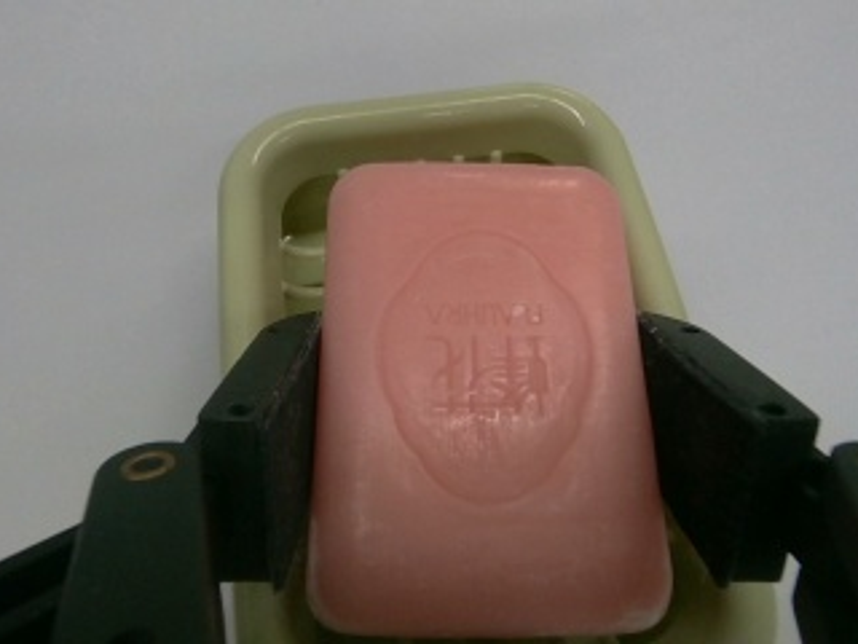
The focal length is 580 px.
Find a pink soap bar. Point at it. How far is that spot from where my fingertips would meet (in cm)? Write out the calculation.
Where the fingertips would meet: at (465, 361), depth ~ 11.4 cm
Pink soap bar: at (489, 527), depth ~ 7.7 cm
Ahead = object depth - fingertip depth = 7.7 - 11.4 = -3.7 cm
Right of the fingertips ~ 0.0 cm
Down from the fingertips ~ 2.0 cm
Distance = sqrt(ahead**2 + right**2 + down**2) = sqrt((-3.7)**2 + 0.0**2 + 2.0**2) = 4.2 cm
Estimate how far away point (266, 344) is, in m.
0.086
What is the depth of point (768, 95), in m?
0.164
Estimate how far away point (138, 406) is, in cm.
13.1
